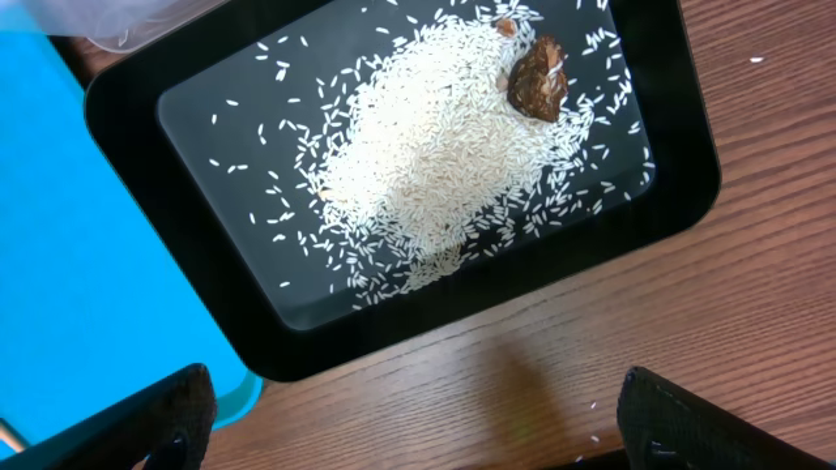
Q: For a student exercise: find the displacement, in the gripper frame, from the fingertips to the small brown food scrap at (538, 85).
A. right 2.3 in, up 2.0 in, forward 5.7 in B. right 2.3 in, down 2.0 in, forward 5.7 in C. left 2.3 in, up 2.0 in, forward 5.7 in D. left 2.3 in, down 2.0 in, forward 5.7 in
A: A. right 2.3 in, up 2.0 in, forward 5.7 in
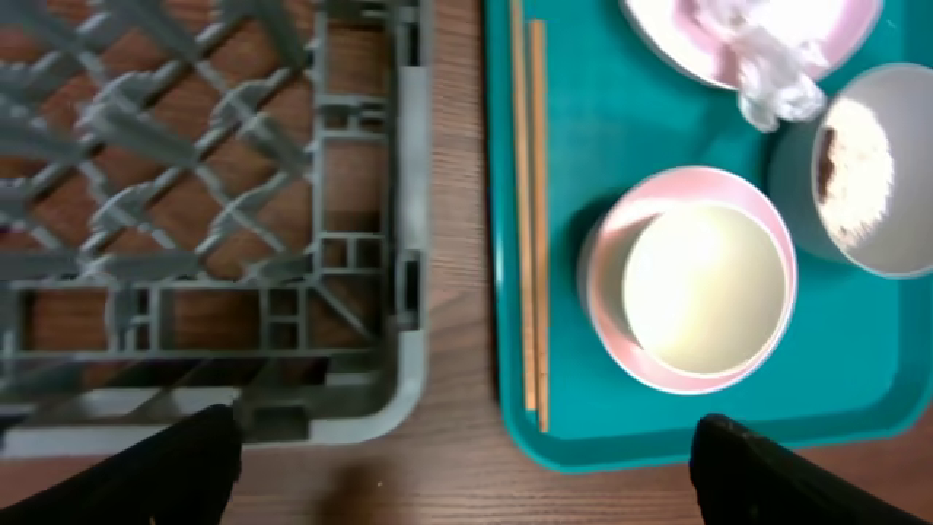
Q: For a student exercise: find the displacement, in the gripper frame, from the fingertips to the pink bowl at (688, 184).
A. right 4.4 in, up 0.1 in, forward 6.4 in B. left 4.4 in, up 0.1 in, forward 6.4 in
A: A. right 4.4 in, up 0.1 in, forward 6.4 in
